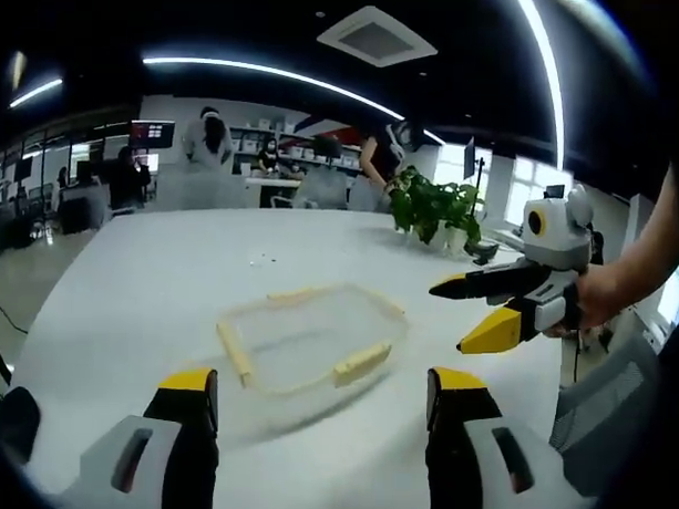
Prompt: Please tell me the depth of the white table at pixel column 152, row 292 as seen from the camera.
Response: 0.9 feet

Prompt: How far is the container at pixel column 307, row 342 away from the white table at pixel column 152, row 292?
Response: 0.9 feet

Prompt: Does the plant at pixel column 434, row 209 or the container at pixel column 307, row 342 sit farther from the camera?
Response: the plant

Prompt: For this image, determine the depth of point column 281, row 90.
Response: 13.7 feet

